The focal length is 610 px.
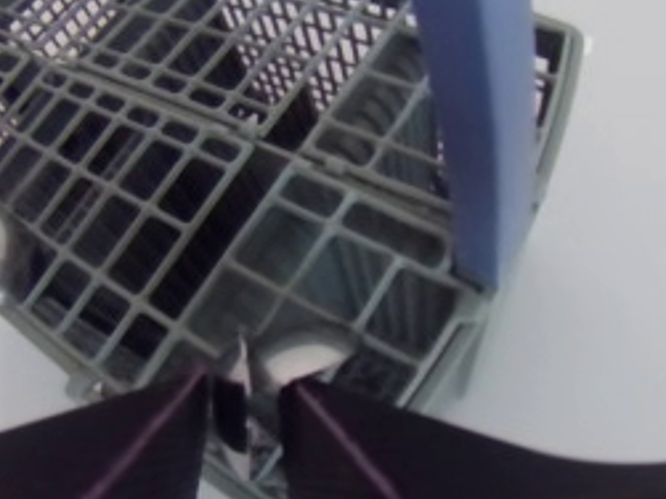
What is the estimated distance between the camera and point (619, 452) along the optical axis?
0.210m

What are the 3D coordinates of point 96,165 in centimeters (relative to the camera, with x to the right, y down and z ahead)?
(-6.8, -2.4, 16.4)

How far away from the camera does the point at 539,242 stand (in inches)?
10.04

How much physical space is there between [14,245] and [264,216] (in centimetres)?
6.6

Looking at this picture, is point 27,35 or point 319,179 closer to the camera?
point 319,179

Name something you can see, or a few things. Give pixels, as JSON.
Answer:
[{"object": "utensil", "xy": [293, 351]}]

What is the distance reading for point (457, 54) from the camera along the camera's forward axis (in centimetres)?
7.7

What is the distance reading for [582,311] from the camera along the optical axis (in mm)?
238

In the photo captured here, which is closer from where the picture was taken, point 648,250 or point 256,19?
point 256,19

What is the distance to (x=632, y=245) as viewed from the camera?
24.7 cm

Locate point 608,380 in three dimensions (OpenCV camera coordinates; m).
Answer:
(0.113, 0.053, 0.224)

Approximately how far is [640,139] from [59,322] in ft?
0.873

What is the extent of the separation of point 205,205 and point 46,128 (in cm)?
6.9

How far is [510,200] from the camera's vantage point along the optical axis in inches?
4.21

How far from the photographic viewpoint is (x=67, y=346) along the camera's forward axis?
136 millimetres

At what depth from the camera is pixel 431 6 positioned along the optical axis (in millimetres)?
72

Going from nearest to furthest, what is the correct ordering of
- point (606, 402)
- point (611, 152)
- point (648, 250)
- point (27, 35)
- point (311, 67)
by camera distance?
point (311, 67) → point (27, 35) → point (606, 402) → point (648, 250) → point (611, 152)

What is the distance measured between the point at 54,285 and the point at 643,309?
224 millimetres
